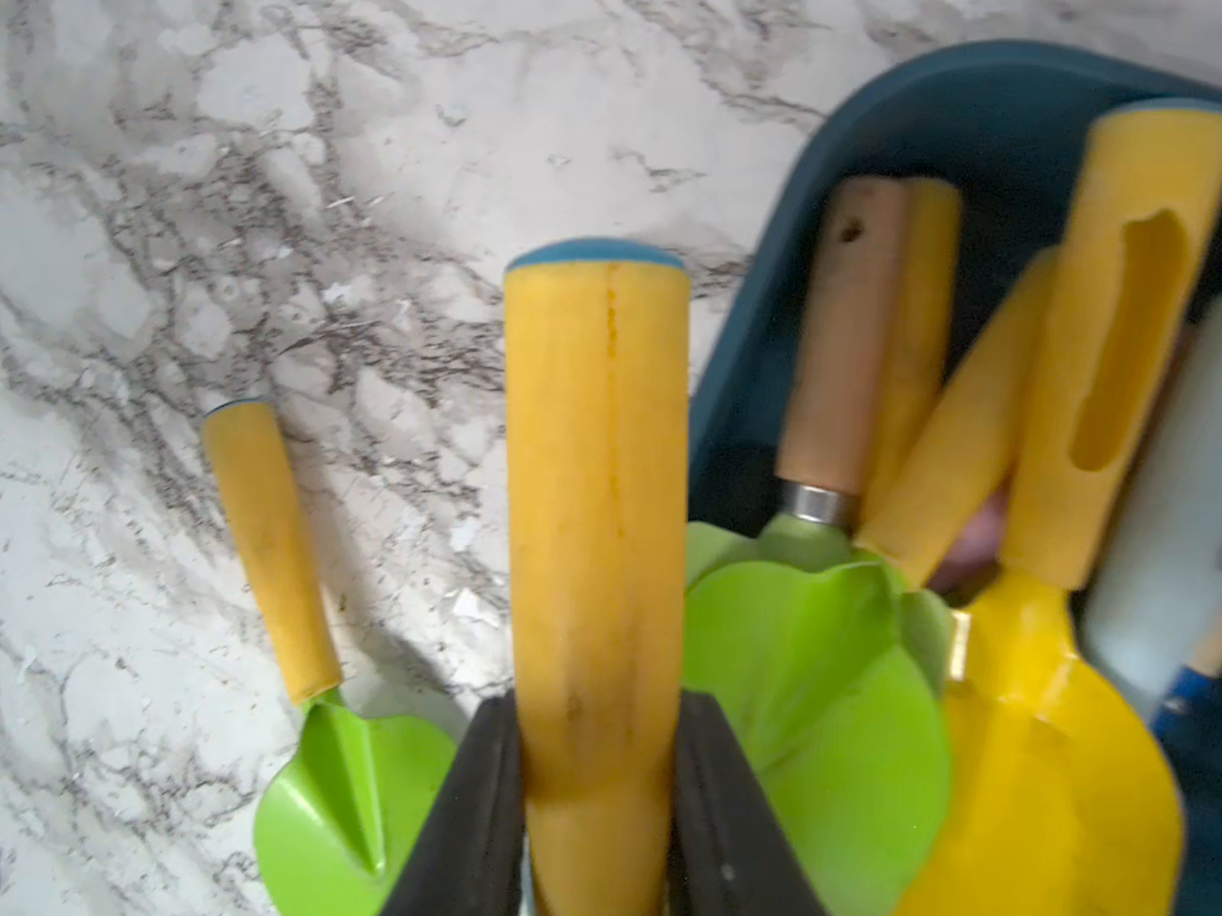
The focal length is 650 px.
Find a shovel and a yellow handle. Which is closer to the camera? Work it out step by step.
Shovel: at (346, 804), depth ≈ 20.5 cm
Yellow handle: at (242, 437), depth ≈ 23.2 cm
Depths: 20.5 < 23.2
Closer to the camera: shovel
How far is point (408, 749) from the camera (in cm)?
20.7
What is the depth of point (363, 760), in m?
0.21
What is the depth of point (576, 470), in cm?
7.2
